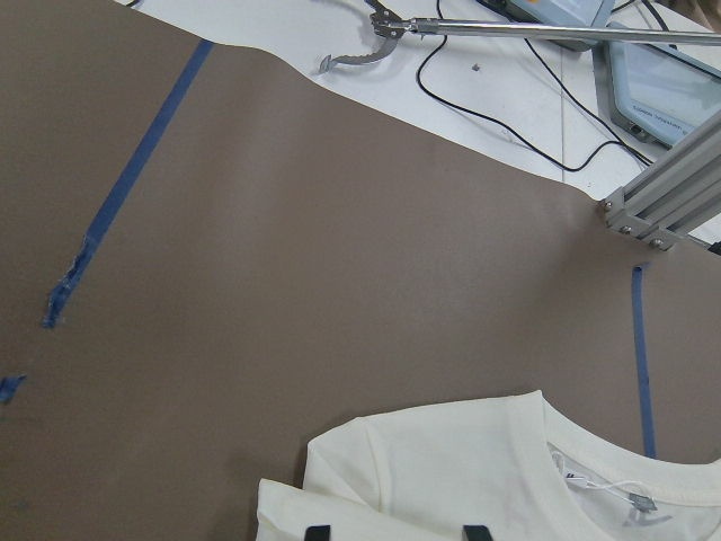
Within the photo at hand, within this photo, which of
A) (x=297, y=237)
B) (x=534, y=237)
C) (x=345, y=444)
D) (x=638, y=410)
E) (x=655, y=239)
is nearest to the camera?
(x=345, y=444)

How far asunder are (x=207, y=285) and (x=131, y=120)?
134 mm

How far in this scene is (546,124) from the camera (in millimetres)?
687

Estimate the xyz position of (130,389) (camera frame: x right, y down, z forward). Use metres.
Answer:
(-0.123, 0.062, 0.280)

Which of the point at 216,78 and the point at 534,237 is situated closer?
the point at 216,78

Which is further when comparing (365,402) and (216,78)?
(216,78)

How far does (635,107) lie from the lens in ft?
2.40

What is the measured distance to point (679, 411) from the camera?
0.40m

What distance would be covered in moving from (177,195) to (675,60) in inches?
33.58

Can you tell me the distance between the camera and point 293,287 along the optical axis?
33.9cm

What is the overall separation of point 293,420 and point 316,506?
59mm

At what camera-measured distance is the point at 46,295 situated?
288mm

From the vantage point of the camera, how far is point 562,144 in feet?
2.22

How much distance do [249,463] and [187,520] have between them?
4.0 cm

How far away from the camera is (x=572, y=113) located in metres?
0.72

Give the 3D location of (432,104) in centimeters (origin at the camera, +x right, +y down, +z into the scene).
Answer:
(8.5, -20.3, 63.0)

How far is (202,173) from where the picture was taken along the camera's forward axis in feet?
1.17
